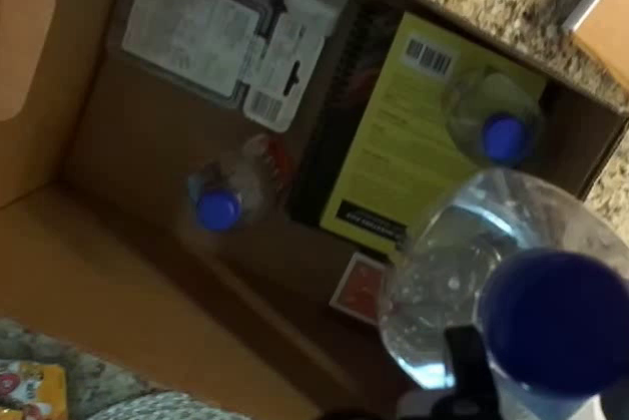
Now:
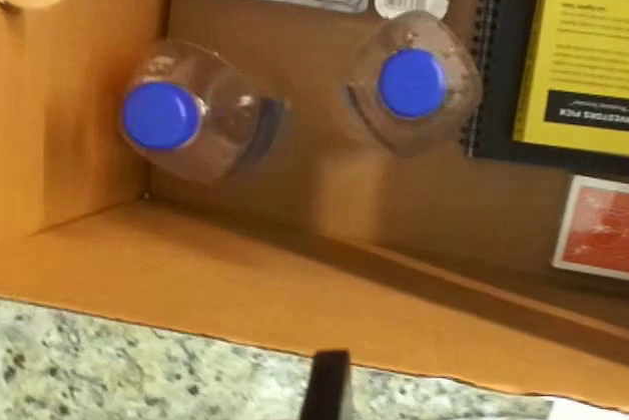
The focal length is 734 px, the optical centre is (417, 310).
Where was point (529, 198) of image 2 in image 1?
[324, 256]
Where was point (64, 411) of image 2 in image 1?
out of view
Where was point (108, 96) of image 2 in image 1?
[40, 133]
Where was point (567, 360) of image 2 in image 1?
[269, 387]
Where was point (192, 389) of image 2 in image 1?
hidden
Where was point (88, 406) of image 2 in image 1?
out of view
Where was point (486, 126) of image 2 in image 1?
[302, 206]
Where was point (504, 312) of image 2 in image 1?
[262, 339]
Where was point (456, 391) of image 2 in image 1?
hidden
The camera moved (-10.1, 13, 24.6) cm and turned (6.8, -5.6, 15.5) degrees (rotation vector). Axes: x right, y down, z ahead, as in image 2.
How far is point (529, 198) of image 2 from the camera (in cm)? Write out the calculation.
Same point in image 1: (324, 256)
Lens distortion: small
Without the rotation = (324, 256) rotated by (-6.8, 5.6, -15.5) degrees = (396, 359)
Disparity in y = 359 − 198 = 161 px
Pixels from centre = 359 − 310 = 49 px
Depth = (focal length × move down − pixels from centre × move ahead) ÷ disparity = (734 × 13 − 49 × 24.6) ÷ 161 = (9542 − 1205.4) ÷ 161 = 8336.6 ÷ 161 = 51.8 cm
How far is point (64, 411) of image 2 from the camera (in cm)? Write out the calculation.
Same point in image 1: out of view, so can't triangulate
Depth ≈ 45.3 cm
